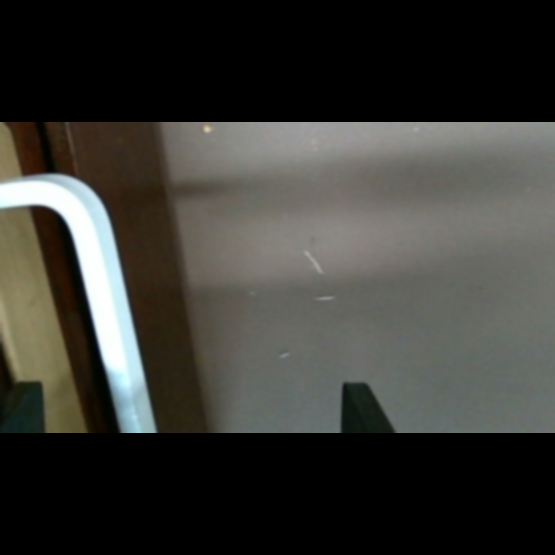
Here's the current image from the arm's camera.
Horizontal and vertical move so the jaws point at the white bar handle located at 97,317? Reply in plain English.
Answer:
Shift it 3.0 cm left and 2.6 cm up.
